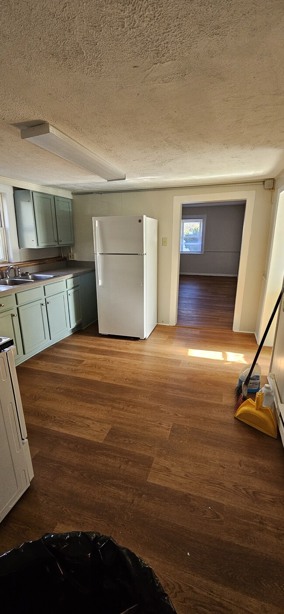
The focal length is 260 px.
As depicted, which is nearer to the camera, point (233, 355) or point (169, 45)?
point (169, 45)

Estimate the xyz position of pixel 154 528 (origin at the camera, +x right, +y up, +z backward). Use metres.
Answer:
(0.06, -1.10, -1.30)

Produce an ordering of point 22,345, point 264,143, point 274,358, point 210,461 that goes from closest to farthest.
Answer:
point 210,461 → point 264,143 → point 274,358 → point 22,345

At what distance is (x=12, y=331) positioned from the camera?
9.05ft

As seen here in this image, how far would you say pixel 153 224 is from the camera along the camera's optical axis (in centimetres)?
363

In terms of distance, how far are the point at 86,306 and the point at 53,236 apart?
1.17 metres

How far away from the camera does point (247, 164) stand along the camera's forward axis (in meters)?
2.62

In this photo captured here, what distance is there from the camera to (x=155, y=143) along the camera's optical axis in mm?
2014

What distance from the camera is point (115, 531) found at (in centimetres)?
127

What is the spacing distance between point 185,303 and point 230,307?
0.92m

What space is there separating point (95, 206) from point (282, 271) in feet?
9.75

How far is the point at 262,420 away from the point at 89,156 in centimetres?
254

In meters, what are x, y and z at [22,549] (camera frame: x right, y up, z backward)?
(-0.35, -0.72, -0.77)

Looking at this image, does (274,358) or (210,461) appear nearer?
(210,461)

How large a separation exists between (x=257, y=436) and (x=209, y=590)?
103cm

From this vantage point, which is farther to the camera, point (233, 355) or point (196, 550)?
point (233, 355)

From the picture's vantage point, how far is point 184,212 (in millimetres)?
8438

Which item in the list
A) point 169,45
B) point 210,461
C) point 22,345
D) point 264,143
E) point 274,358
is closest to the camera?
point 169,45

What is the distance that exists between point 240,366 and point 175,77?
8.51 feet

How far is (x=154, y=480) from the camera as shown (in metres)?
1.55

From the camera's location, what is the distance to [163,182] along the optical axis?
11.6 feet

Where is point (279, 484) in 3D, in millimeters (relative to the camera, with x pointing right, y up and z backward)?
(800, -1036, -1525)

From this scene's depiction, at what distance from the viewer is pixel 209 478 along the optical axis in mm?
1560
